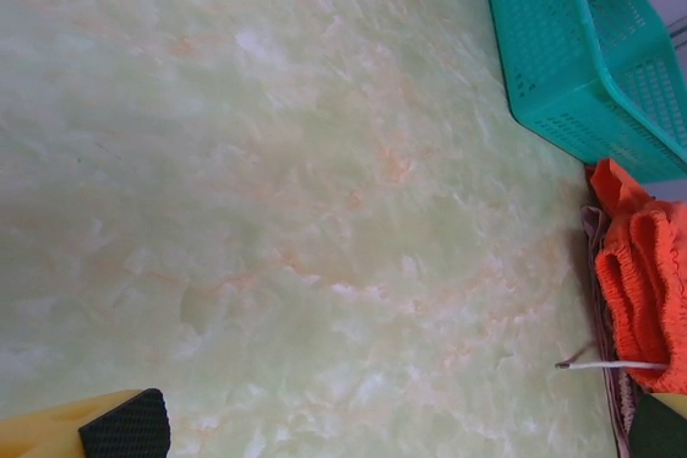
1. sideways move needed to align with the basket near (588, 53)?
15.6 cm to the right or so.
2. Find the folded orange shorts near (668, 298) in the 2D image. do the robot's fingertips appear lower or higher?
In the 2D image, the robot's fingertips appear lower than the folded orange shorts near (668, 298).
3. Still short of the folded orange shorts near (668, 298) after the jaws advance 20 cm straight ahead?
Yes.
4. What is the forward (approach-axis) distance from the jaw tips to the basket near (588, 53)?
The basket near (588, 53): 35.8 cm.
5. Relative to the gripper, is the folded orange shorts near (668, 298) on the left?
No.
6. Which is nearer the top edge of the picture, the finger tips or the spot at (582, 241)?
The spot at (582, 241) is nearer the top of the picture than the finger tips.
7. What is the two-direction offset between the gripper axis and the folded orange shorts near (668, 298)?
Move 23.8 cm to the right and 18.2 cm down.
